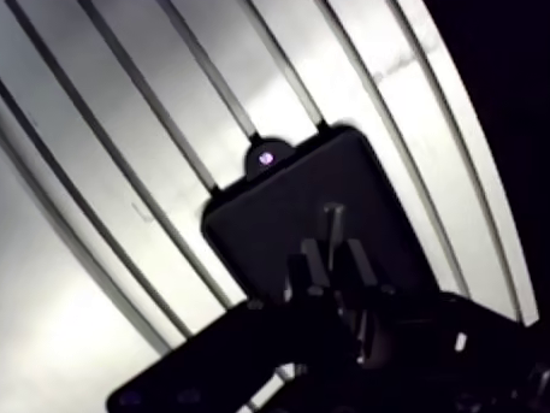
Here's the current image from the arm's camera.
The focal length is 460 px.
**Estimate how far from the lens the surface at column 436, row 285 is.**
It's about 415 mm away.

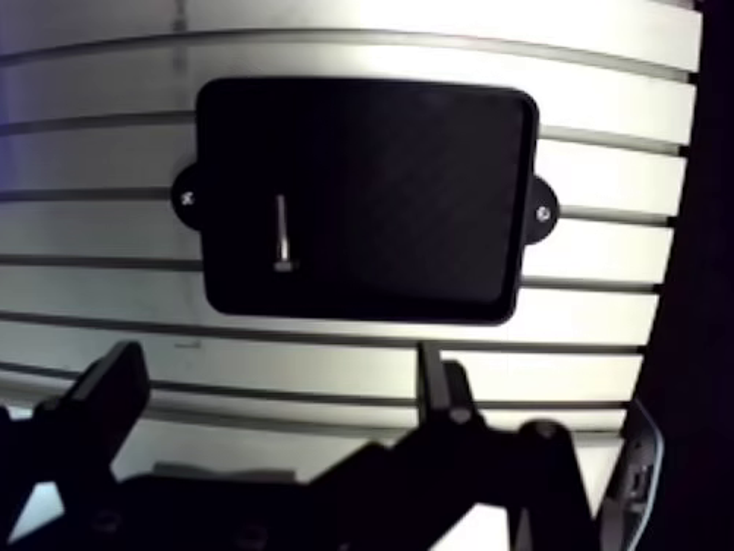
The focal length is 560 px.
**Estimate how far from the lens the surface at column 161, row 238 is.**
It's about 360 mm away.

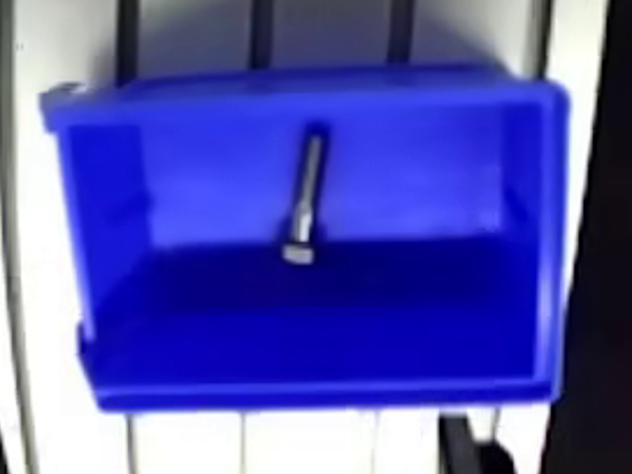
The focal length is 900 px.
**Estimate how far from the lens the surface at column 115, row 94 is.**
It's about 281 mm away.

